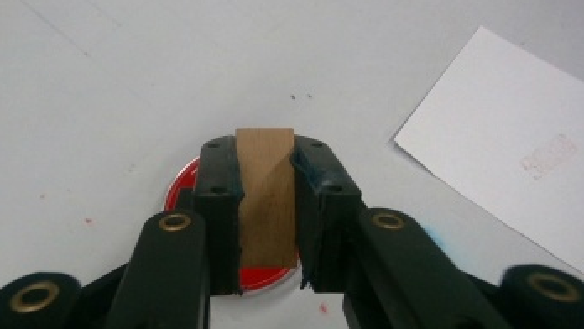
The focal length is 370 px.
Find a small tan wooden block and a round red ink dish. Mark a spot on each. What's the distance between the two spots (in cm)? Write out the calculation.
Small tan wooden block: at (264, 145), depth ≈ 9.9 cm
Round red ink dish: at (259, 279), depth ≈ 17.6 cm
Difference in the image plane ≈ 5.5 cm
Depth difference = 17.6 - 9.9 = 7.7 cm
Total distance = √(difference in the image plane² + depth difference²) = √(5.5² + 7.7²) = 9.5 cm
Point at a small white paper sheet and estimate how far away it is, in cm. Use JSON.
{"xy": [499, 131], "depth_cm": 20.7}
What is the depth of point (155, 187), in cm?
20.8
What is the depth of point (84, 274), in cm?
19.6
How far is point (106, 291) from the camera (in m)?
0.071
